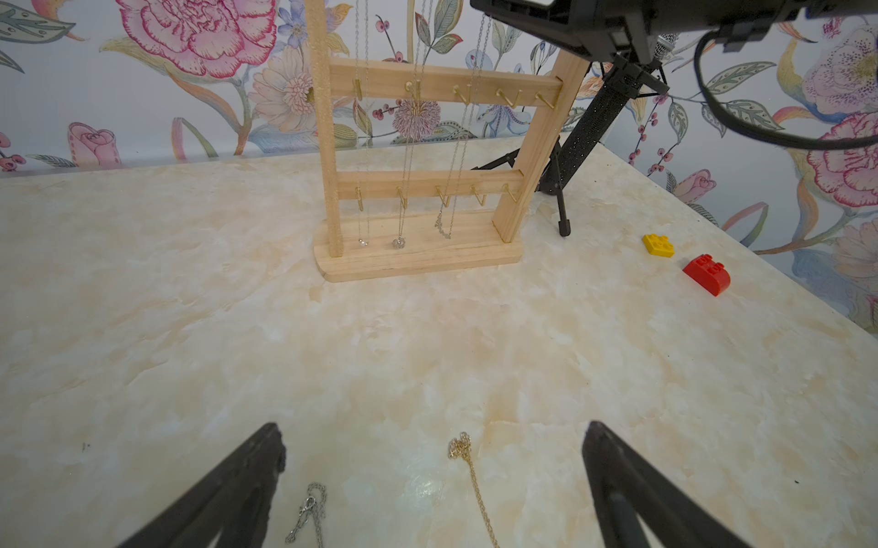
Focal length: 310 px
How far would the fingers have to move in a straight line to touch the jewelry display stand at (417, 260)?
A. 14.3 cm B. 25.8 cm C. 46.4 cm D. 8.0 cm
B
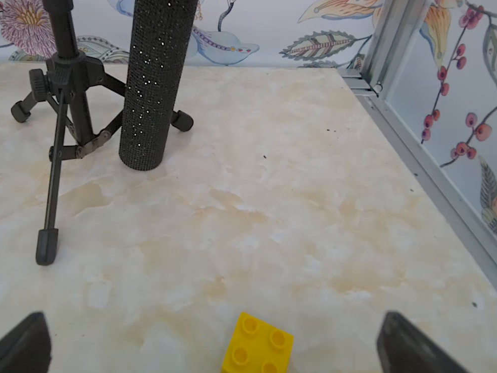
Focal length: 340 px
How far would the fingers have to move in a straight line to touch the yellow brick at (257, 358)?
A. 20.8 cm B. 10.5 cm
B
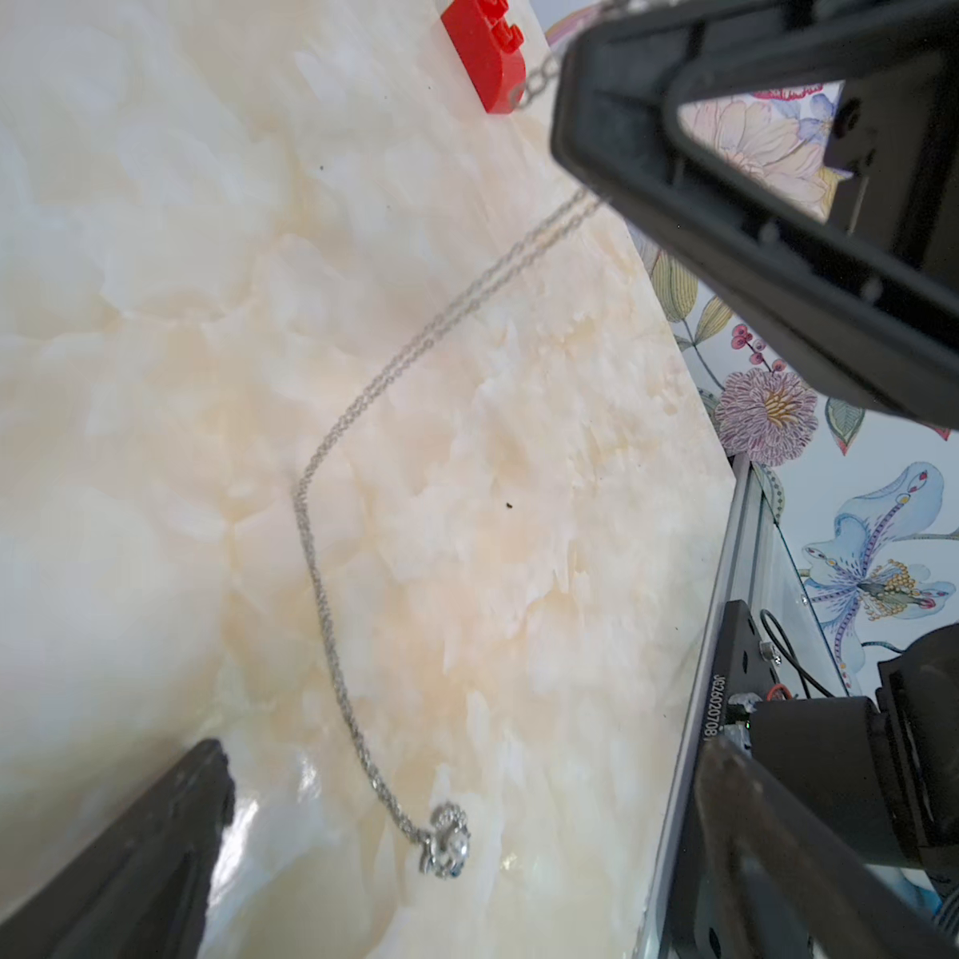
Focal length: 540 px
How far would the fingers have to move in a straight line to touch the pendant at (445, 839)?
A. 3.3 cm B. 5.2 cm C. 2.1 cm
B
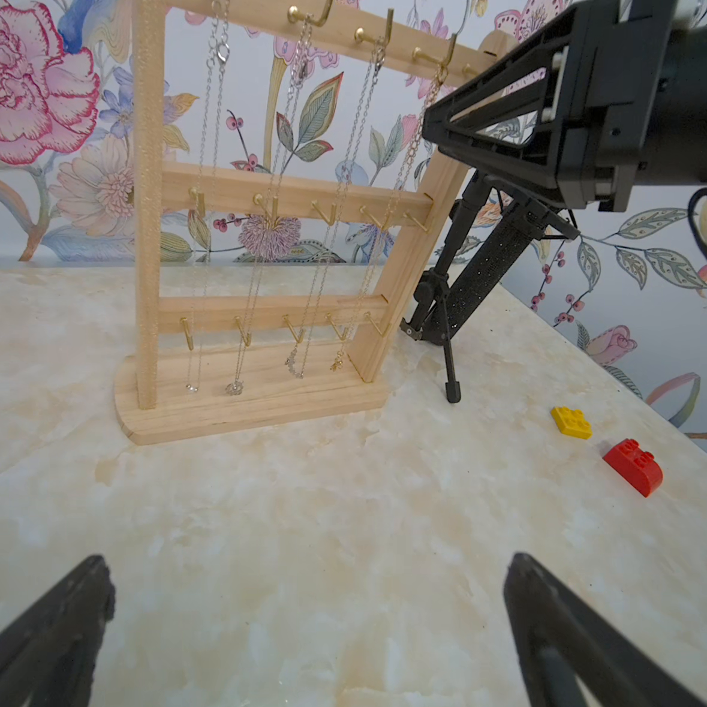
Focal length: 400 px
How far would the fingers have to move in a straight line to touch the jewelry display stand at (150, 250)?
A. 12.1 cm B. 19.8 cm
B
